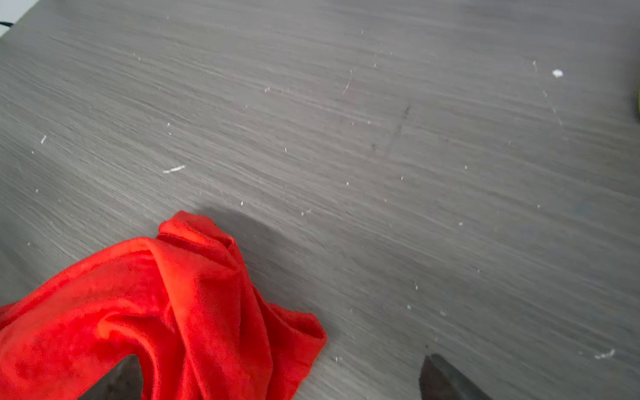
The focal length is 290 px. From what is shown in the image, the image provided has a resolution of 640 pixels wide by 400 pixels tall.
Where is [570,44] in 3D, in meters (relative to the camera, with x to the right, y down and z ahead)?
(0.226, -0.134, 0.297)

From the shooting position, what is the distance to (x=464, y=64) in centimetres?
29.7

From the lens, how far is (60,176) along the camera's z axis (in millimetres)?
276

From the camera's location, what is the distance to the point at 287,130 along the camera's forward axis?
279 mm

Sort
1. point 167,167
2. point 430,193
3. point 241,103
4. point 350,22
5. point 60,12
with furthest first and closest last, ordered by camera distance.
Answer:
point 60,12 > point 350,22 > point 241,103 > point 167,167 > point 430,193

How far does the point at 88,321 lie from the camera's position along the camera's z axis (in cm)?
14.5

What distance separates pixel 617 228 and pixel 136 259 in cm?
32.4

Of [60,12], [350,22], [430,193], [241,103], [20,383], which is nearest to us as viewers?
[20,383]

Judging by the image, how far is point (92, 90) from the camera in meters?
0.33

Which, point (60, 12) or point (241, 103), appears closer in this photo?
point (241, 103)

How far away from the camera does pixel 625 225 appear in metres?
0.23

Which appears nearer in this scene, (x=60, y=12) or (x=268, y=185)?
(x=268, y=185)

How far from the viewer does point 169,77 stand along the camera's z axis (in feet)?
1.06

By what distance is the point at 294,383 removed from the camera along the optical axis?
0.590 ft

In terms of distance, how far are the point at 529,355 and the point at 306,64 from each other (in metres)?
0.30

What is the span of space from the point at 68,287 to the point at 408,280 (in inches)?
9.00

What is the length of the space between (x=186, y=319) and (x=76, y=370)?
0.07 m

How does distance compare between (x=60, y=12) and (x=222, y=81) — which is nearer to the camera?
(x=222, y=81)

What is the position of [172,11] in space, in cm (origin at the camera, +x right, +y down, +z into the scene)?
(-20.5, -24.4, 37.7)

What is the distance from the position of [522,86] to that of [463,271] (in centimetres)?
17.3

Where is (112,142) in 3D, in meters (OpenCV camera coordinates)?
(-0.229, -0.059, 0.289)

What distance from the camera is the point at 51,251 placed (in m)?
0.24

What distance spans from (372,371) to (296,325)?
0.186ft
